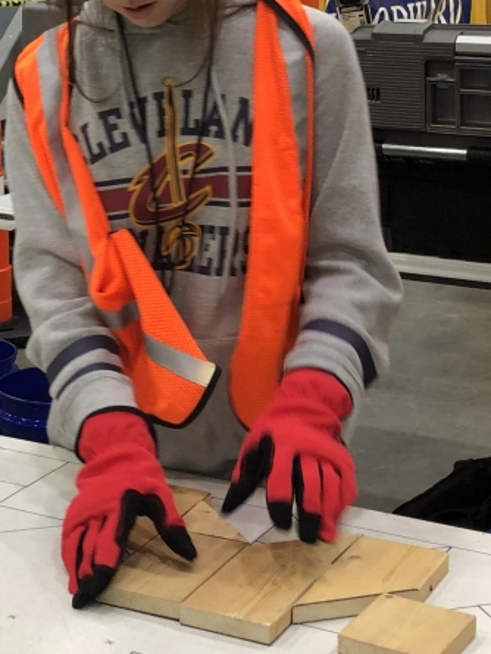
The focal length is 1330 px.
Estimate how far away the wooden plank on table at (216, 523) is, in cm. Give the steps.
Edges: (199, 501), (243, 543)
Real size: about 7.1 cm
Size in the image = sqrt((243 - 199)^2 + (543 - 501)^2) = 61 px
Depth = focal length * real size / size in the image = 1330 * 7.1 / 61 = 154.8 cm
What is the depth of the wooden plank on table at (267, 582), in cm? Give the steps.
Edges: (179, 620), (357, 536)
Real size: about 20.3 cm
Size in the image = sqrt((357 - 179)^2 + (620 - 536)^2) = 197 px
Depth = focal length * real size / size in the image = 1330 * 20.3 / 197 = 137.1 cm
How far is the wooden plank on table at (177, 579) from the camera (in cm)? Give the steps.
Edges: (99, 601), (245, 543)
Real size: about 16.6 cm
Size in the image = sqrt((245 - 99)^2 + (601 - 543)^2) = 157 px
Depth = focal length * real size / size in the image = 1330 * 16.6 / 157 = 140.6 cm
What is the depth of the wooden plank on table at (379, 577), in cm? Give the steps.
Edges: (294, 605), (447, 571)
Real size: about 16.5 cm
Size in the image = sqrt((447 - 294)^2 + (605 - 571)^2) = 157 px
Depth = focal length * real size / size in the image = 1330 * 16.5 / 157 = 139.8 cm
